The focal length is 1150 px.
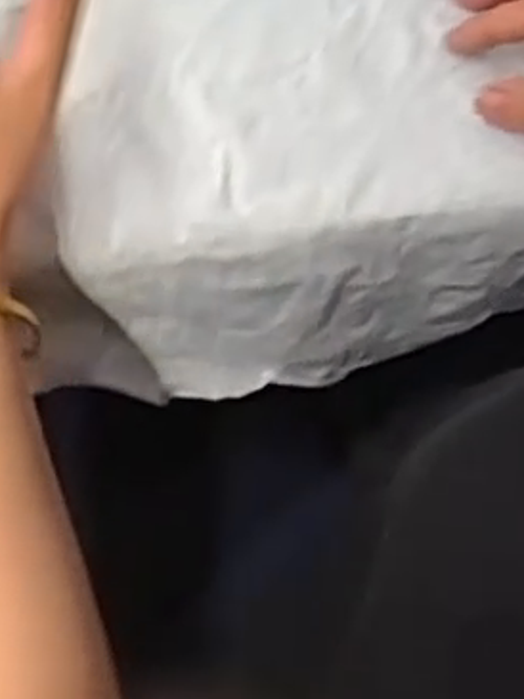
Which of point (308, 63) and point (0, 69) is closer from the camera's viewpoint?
point (0, 69)

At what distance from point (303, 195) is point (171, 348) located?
0.10 meters

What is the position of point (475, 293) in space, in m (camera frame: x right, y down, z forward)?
(0.098, -0.027, 0.551)

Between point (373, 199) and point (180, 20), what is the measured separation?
119mm

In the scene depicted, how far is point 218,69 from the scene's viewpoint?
19.73 inches

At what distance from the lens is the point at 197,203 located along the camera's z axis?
479 millimetres

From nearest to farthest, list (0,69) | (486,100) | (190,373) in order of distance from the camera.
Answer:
(0,69) → (486,100) → (190,373)

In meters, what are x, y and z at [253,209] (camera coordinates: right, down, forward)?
(-0.003, -0.058, 0.481)

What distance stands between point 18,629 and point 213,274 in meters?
0.18

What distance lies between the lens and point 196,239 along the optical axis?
0.47 metres

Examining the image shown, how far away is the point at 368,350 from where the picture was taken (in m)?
0.57

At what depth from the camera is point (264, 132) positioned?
0.50 meters

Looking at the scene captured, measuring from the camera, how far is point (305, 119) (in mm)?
500

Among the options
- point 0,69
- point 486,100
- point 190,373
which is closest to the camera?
point 0,69

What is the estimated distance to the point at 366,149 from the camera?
499 millimetres

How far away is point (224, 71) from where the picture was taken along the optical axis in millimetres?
501

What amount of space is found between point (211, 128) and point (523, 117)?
0.13 metres

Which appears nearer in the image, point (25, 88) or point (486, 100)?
point (25, 88)

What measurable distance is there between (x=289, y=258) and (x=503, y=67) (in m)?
0.13

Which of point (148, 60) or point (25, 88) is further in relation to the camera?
point (148, 60)

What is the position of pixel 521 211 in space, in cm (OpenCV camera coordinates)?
(10.9, -5.9, 49.8)

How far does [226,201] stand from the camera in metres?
0.48

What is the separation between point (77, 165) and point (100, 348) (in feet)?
0.30
